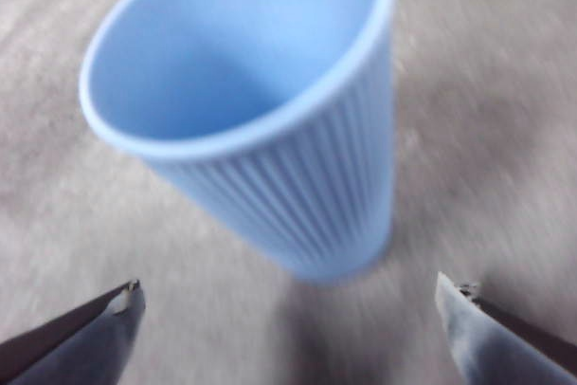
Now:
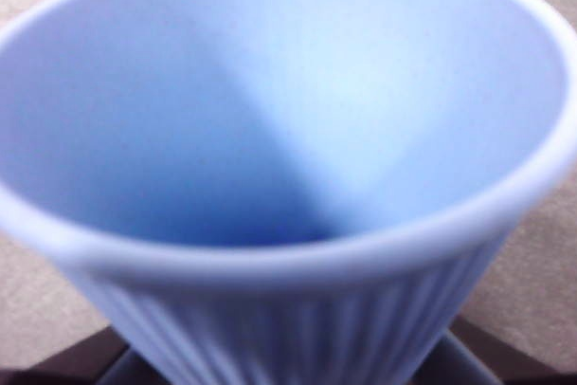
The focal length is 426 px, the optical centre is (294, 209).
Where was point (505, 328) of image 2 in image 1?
[455, 185]
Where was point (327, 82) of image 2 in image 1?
[296, 10]
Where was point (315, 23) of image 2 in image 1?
out of view
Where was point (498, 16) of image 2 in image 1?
out of view
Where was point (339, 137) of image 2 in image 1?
[311, 49]
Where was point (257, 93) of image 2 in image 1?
[248, 23]
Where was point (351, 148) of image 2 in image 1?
[320, 57]
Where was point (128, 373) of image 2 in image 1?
on the gripper
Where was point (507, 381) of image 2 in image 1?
on the gripper
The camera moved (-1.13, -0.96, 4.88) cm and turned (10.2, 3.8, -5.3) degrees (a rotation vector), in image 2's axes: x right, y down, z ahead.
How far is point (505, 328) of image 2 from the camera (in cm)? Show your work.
Match in image 1: (455, 185)
Lens distortion: small
With the camera's turn undone = (455, 185) rotated by (-10.2, -3.8, 5.3) degrees = (423, 274)
Parallax in x = 423 - 505 = -82 px
Pixels from centre = 423 - 294 = 129 px
Depth = (focal length · move right - pixels from centre · move ahead) / parallax = (426 · (-1.13) - 129 · 4.88) / (-82) = (-481.38 - 629.52) / (-82) = -1110.9 / (-82) = 13.5 cm
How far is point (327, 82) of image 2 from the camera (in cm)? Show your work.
Match in image 1: (296, 10)
Lens distortion: small
With the camera's turn undone = (296, 10) rotated by (-10.2, -3.8, 5.3) degrees = (282, 96)
Parallax in x = 282 - 327 = -45 px
Pixels from centre = 282 - 294 = -12 px
Depth = (focal length · move right - pixels from centre · move ahead) / parallax = (426 · (-1.13) - (-12) · 4.88) / (-45) = (-481.38 - (-58.56)) / (-45) = -422.82 / (-45) = 9.4 cm
